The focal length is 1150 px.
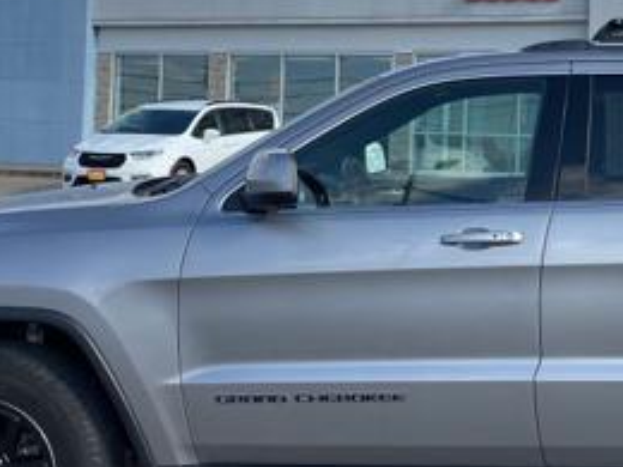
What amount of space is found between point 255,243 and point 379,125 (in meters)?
0.58

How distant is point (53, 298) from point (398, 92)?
1322mm

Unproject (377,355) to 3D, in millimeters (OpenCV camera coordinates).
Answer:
(214, 392, 3729)

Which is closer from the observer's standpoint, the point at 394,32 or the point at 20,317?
the point at 20,317

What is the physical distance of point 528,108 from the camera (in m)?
3.88

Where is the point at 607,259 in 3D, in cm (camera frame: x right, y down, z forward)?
(93, 9, 354)

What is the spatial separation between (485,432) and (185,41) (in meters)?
24.1

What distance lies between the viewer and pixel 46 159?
28.3 m

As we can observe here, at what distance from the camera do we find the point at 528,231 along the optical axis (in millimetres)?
3621

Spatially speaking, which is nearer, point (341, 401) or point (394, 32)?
point (341, 401)

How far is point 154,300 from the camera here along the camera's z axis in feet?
12.8

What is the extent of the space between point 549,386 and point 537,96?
0.99m

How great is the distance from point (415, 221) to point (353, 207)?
0.23 metres

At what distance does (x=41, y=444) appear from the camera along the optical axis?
13.2ft

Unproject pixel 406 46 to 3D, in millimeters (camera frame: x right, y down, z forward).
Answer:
(1985, -3959, 24156)

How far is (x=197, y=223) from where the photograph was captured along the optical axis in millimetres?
3911

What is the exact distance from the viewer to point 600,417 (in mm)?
3576

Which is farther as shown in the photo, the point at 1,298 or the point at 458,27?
the point at 458,27

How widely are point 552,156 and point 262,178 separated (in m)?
0.95

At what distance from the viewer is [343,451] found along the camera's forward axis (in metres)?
3.81

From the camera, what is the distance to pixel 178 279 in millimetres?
3872
